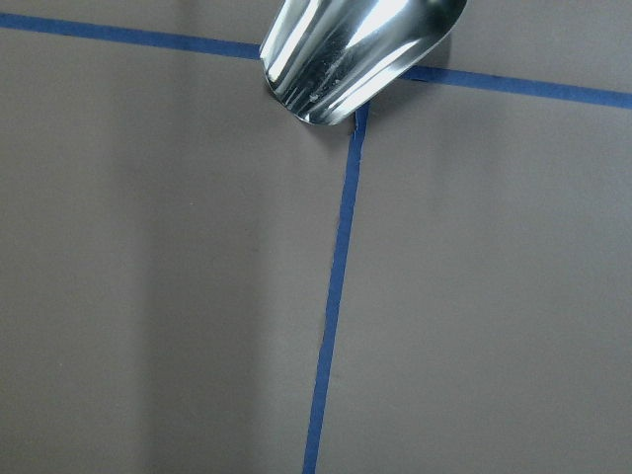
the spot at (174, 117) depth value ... 324 mm
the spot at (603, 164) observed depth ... 318 mm
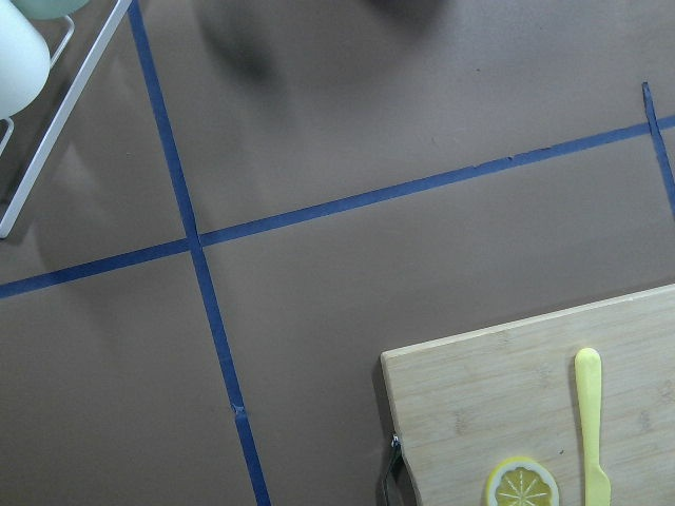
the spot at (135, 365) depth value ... 371 mm
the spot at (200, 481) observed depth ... 373 mm
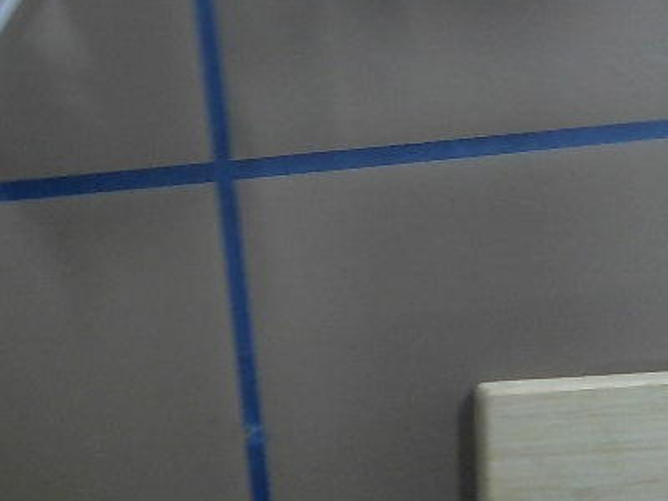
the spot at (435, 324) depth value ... 406 mm
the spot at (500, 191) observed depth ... 403 mm
